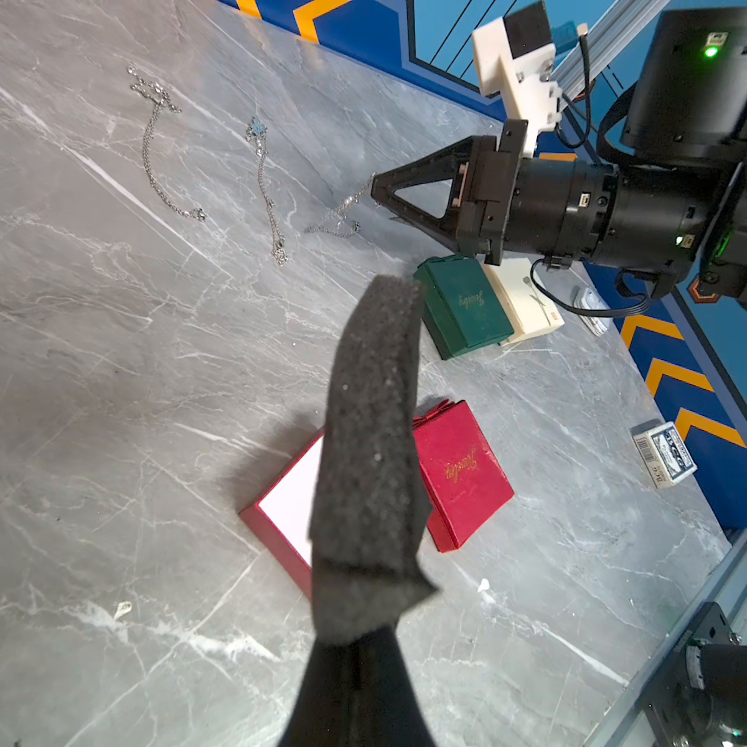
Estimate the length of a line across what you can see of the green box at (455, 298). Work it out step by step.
Physical span ≈ 9.1 cm
Edge pixels: (436, 258), (479, 347)
Span in the image = sqrt((479 - 436)^2 + (347 - 258)^2) = 99 px
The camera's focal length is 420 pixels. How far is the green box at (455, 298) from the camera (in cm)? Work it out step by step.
Distance = focal length * physical span / span in the image = 420 * 9.1 / 99 = 38.6 cm
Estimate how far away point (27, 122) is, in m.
0.28
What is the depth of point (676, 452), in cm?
54.6
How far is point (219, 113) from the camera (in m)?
0.38
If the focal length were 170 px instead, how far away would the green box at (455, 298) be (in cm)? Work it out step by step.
Distance = focal length * physical span / span in the image = 170 * 9.1 / 99 = 15.6 cm
